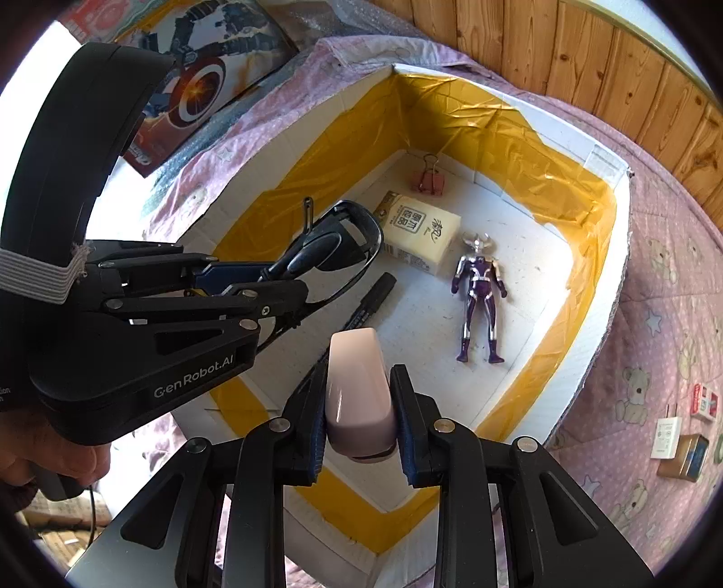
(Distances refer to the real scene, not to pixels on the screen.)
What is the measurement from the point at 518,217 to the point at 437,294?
0.410ft

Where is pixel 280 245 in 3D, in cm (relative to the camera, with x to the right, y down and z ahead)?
(-7.0, -5.0, 24.4)

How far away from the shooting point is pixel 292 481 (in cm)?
6.3

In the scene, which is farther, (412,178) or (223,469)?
(412,178)

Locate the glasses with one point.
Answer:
(343, 239)

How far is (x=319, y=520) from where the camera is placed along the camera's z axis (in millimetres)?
114

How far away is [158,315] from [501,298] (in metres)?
0.24

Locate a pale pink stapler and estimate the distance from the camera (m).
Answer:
(356, 385), 0.096 m

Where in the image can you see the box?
[601,332]

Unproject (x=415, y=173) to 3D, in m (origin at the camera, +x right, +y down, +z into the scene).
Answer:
(0.061, -0.134, 0.271)

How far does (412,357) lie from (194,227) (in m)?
0.19

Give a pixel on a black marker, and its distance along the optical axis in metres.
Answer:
[372,296], 0.229 metres

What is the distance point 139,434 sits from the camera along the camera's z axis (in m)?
0.24

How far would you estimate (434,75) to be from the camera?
0.17 metres

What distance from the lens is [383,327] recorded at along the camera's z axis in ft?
0.76

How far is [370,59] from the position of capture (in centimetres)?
37.3

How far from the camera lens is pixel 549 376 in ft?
0.37

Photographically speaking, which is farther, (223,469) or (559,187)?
(559,187)

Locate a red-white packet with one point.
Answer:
(705, 402)

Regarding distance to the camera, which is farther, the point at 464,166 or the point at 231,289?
the point at 464,166

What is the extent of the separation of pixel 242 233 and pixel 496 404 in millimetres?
230

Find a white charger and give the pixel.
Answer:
(667, 436)

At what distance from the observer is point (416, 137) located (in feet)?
0.86
